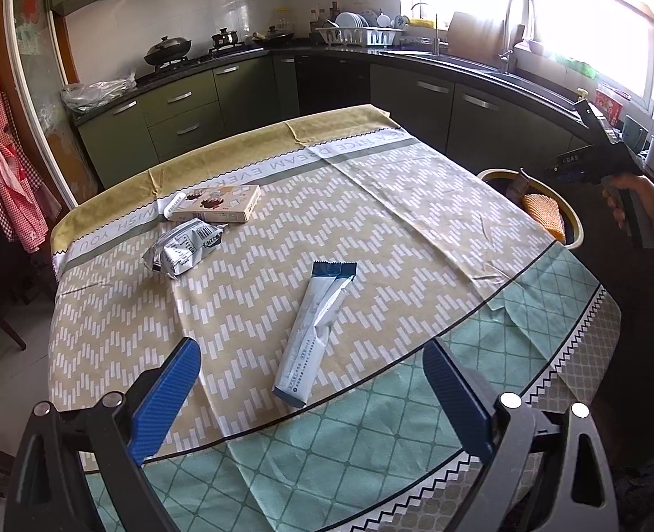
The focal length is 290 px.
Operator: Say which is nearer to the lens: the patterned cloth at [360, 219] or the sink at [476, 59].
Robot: Should be the patterned cloth.
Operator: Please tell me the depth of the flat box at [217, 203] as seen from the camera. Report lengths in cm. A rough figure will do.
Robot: Somewhere near 31 centimeters.
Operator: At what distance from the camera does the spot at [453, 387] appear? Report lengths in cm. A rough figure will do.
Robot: The depth is 8 centimeters.
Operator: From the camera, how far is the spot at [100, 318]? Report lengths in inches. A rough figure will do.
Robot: 9 inches from the camera.
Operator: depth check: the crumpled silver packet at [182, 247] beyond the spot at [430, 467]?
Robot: yes
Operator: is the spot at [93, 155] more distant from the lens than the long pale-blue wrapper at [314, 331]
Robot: yes
